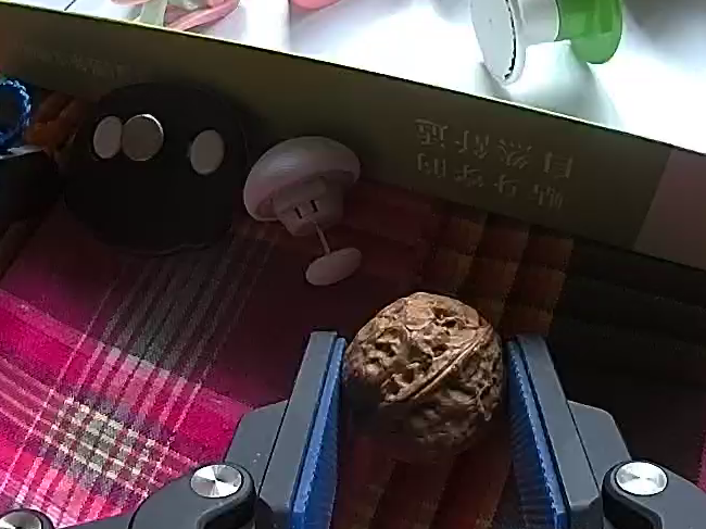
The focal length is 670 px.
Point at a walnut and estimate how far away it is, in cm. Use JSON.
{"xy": [426, 366], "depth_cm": 10.6}
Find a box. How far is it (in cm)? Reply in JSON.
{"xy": [685, 169], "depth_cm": 11.9}
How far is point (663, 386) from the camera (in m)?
0.124
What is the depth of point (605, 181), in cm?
12.9
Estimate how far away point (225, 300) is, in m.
0.141
